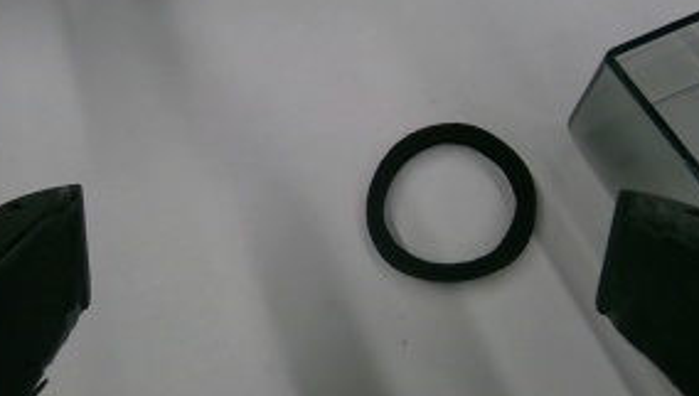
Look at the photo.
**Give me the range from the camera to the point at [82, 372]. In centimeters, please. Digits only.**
15.4

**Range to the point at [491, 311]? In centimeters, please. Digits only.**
15.0

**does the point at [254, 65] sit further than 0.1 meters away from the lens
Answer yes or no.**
Yes.

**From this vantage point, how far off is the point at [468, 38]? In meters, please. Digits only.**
0.179

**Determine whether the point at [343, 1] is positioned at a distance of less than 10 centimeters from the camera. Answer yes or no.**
No.

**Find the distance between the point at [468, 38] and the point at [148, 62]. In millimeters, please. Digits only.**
114

